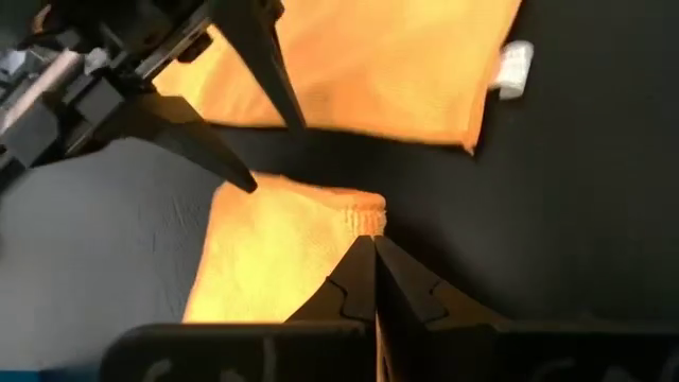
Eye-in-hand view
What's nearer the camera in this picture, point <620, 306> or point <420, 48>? point <620, 306>
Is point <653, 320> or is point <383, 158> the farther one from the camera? point <383, 158>
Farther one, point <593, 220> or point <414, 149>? point <414, 149>
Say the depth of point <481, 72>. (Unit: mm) 165 mm
